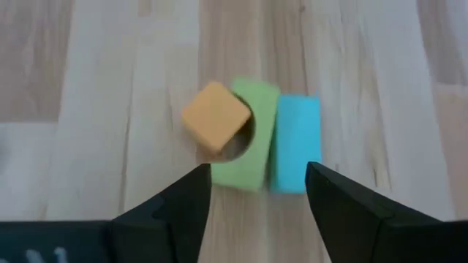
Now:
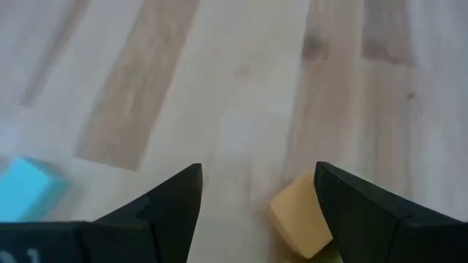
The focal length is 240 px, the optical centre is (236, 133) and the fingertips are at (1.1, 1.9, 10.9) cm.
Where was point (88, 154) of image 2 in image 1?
[2, 117]
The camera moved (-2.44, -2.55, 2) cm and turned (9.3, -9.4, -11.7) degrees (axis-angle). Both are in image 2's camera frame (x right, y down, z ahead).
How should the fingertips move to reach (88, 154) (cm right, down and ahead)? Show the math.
Same point in image 1: (2, 117)
Lens distortion: small
Corrected for the turn = (2, 117) rotated by (-9.3, 9.4, 11.7) degrees = (74, 118)
Disparity in y = 118 - 154 = -36 px
Pixels from centre = 118 - 133 = -15 px
Depth = (focal length * move down - pixels from centre * move ahead) / disparity = (240 * (-2.55) - (-15) * 2) / (-36) = (-612 - (-30)) / (-36) = -582 / (-36) = 16.2 cm
Right of the camera = (x - centre x) * depth / focal length = (88 - 236) * 16.2 / 240 = -10.0 cm
Down from the camera = (y - centre y) * depth / focal length = (154 - 133) * 16.2 / 240 = 1.4 cm
From the fingertips = (right, down, depth) - fingertips = (-10.0, 1.4, 16.2) - (1.1, 1.9, 10.9) = (-11.1, -0.5, 5.3) cm
Between the fingers? no
